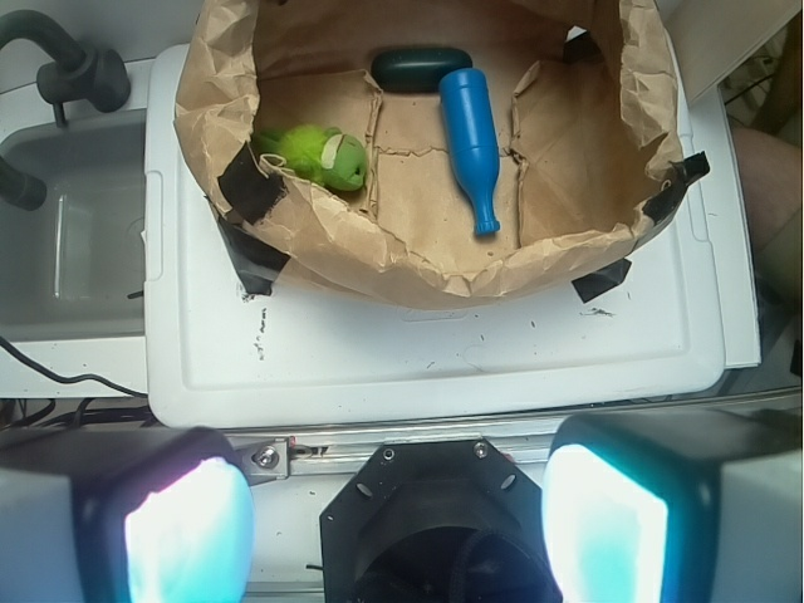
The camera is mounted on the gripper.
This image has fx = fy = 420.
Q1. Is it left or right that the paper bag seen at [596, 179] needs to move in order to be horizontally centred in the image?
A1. left

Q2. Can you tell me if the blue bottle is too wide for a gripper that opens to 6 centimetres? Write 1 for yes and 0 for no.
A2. 0

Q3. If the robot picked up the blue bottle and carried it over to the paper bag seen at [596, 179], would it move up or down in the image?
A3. down

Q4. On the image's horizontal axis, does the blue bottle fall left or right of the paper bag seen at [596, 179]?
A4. left

